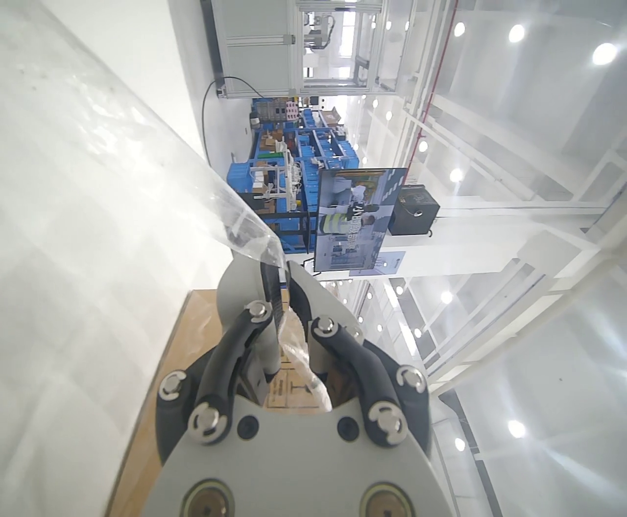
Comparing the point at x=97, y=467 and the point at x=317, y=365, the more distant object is the point at x=97, y=467.
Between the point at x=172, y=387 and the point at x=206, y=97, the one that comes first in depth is the point at x=172, y=387.
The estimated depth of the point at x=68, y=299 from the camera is 124 millimeters.
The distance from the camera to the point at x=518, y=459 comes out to 3573 millimeters.
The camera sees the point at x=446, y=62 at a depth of 4092 millimeters.
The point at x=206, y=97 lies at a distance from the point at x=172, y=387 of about 2790 millimeters.
